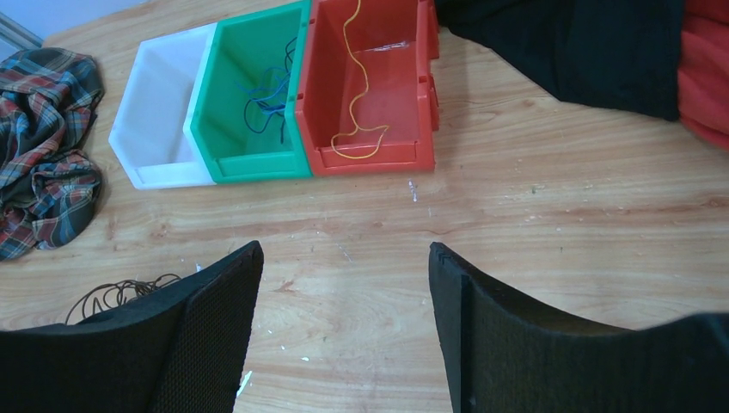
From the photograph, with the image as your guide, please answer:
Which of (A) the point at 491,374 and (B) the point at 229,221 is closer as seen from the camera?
(A) the point at 491,374

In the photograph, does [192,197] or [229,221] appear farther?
[192,197]

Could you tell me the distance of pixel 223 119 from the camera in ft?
1.336

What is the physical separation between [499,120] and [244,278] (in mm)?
304

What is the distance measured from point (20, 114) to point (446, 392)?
0.661 metres

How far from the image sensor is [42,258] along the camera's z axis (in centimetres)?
51.0

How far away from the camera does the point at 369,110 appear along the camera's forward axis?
1.319 ft

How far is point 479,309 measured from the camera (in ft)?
0.281

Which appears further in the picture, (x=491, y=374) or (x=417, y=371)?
(x=417, y=371)

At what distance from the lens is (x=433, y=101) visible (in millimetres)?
314

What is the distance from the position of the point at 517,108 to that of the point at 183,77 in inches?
16.84

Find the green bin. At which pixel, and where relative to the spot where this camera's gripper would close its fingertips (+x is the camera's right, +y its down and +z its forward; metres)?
(258,165), offset (-0.100, -0.059, 0.231)

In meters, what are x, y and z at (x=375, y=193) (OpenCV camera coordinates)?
(0.014, -0.011, 0.371)

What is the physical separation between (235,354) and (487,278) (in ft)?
0.263

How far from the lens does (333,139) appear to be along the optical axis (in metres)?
0.401

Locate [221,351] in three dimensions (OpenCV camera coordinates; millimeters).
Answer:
(-39, 41, 103)

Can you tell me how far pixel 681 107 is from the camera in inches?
10.53

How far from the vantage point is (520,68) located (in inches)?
14.02
